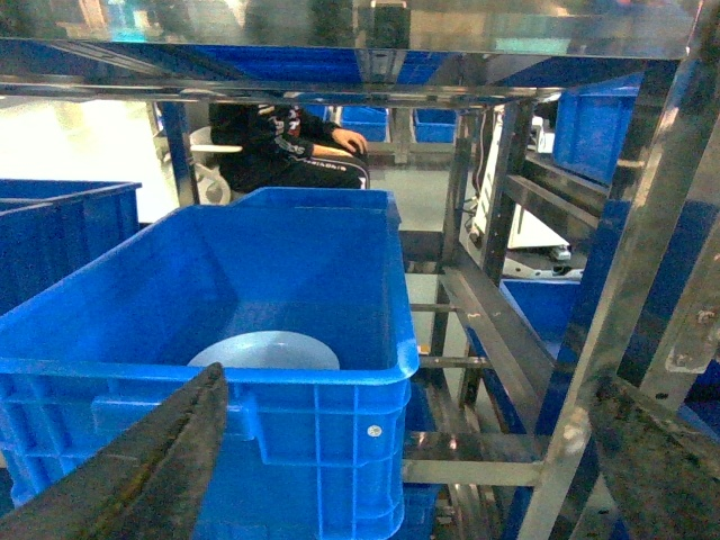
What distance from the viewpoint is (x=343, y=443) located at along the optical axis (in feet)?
1.041

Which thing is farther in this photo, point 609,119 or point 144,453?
point 609,119

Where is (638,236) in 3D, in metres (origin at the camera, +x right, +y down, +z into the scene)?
(0.209, -0.035, 0.345)

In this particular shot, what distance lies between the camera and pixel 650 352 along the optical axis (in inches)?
16.75

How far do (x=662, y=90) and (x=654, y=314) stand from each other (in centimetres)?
20.7

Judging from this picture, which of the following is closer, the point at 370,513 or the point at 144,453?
the point at 144,453

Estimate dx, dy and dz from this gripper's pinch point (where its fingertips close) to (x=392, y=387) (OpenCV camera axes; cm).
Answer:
(0.7, 4.7, 19.6)

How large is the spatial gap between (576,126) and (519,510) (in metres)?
0.825

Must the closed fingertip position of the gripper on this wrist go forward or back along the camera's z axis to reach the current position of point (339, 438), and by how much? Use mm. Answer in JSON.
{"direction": "forward", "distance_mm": 214}

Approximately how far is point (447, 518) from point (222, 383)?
0.939 meters

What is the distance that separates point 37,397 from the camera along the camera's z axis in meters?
0.306

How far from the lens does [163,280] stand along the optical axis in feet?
1.991

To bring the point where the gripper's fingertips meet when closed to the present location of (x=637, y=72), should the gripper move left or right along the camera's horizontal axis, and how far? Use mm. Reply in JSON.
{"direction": "right", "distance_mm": 188}

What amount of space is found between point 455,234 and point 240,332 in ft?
2.074

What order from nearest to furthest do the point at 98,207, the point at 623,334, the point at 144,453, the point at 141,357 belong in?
the point at 144,453
the point at 623,334
the point at 141,357
the point at 98,207

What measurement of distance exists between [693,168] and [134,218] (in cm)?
111.9

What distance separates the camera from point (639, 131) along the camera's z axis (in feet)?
1.084

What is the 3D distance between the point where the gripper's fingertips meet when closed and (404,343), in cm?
22.6

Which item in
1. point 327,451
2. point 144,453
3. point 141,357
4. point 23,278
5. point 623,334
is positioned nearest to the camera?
point 144,453

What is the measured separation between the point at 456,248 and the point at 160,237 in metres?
0.715

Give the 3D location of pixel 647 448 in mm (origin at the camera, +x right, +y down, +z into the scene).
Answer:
(50, 30, 80)

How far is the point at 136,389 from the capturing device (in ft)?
0.981

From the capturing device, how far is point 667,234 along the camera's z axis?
1.128 ft

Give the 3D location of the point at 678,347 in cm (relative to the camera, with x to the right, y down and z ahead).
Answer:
(29.1, 6.1, 41.7)

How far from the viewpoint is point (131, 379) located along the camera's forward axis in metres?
0.295

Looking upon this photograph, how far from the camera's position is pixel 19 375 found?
29.9 cm

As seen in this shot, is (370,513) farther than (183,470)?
Yes
